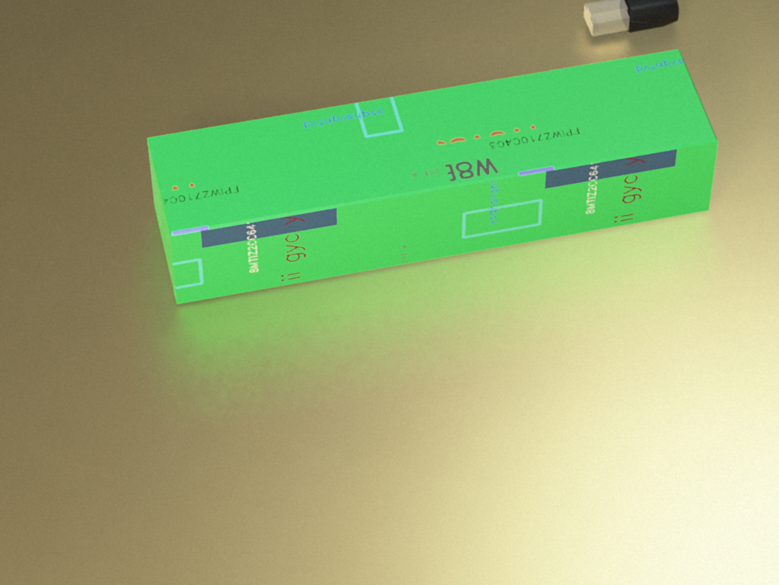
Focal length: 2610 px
At what distance from the camera does the spot at pixel [202, 222] appear? No need to be exact. Answer: The distance between the lens and the spot at pixel [202, 222] is 36 inches.
What's the camera depth reading for the box at pixel [430, 174]? No need to be exact. Answer: In camera coordinates, the box at pixel [430, 174] has a depth of 36 inches.
How far off is the plug at pixel [629, 15] from whoever took this picture? No need to be exact. Answer: Measured from the camera, the plug at pixel [629, 15] is 40 inches away.
